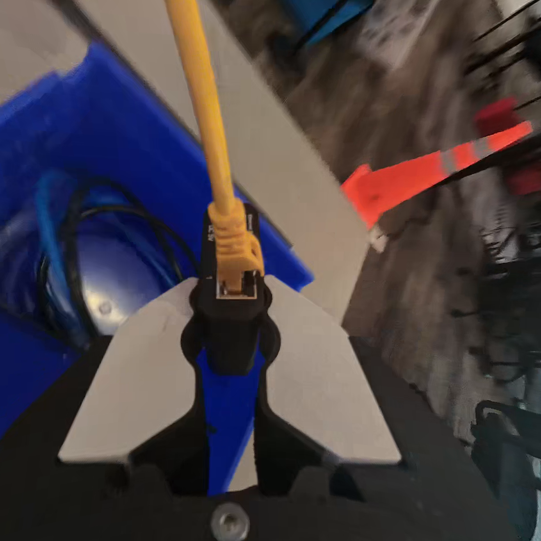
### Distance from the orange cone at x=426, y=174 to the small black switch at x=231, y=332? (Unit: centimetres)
171.4

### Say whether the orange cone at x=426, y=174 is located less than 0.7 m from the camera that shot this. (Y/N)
N.

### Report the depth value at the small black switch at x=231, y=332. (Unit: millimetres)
103

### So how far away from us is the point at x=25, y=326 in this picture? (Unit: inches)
7.9

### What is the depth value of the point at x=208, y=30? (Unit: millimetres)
393

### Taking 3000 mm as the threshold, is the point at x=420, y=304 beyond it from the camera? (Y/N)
N.

